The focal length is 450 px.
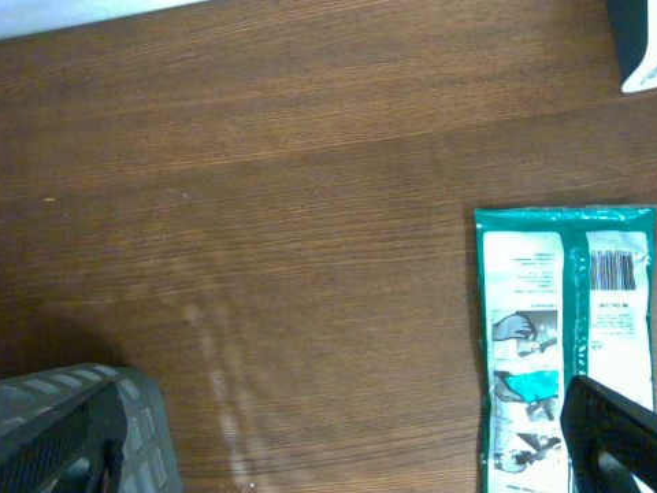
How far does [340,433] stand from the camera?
372 millimetres

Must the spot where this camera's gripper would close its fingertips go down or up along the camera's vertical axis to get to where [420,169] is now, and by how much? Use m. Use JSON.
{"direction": "up", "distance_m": 0.099}

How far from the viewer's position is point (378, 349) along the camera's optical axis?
1.218ft

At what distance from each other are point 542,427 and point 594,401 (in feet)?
0.980

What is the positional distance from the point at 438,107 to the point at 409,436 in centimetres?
27.7

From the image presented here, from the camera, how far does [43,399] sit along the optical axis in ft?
0.890

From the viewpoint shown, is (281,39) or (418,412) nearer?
(418,412)

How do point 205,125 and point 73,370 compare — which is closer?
point 73,370

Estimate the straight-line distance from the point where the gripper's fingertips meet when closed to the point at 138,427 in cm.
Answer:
28.3

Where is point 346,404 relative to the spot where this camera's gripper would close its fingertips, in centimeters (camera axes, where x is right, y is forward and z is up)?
(1.3, 27.7, -9.9)

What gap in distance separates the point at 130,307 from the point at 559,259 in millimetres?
362

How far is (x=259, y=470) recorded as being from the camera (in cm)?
37.9

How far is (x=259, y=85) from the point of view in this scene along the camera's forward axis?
393 millimetres

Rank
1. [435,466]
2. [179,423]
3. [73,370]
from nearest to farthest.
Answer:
[73,370], [435,466], [179,423]

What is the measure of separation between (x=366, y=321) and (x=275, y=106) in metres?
0.201

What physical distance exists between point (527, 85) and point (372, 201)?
16.3 centimetres

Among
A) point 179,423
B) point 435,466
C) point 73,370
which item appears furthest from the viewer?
point 179,423

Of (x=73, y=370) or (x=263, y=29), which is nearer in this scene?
(x=73, y=370)

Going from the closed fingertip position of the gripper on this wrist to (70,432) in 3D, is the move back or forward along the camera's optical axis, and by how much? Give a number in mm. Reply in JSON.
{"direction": "back", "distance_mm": 17}

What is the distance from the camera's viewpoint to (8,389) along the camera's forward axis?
0.275 meters

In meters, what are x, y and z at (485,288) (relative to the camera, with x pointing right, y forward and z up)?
(0.126, 0.351, -0.033)

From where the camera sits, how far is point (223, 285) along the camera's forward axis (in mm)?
389

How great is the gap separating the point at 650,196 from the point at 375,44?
26.2 cm

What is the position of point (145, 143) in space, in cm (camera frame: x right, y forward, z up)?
(-16.3, 40.2, 9.2)

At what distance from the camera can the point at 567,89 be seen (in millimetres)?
362

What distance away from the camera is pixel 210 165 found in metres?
0.395

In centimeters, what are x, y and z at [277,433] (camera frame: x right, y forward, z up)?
(-4.3, 37.8, -15.9)
